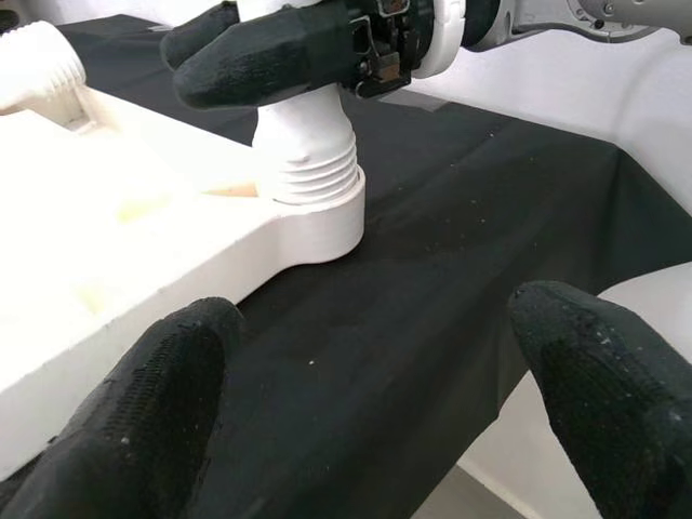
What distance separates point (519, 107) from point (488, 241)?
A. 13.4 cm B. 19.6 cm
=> B.
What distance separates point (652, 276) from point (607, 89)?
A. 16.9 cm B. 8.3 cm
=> A.
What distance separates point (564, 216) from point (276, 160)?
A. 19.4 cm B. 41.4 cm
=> A.
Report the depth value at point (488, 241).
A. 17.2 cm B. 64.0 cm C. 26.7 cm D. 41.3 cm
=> C.
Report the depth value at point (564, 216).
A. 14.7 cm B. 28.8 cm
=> B.
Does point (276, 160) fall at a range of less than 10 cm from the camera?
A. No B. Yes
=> A.
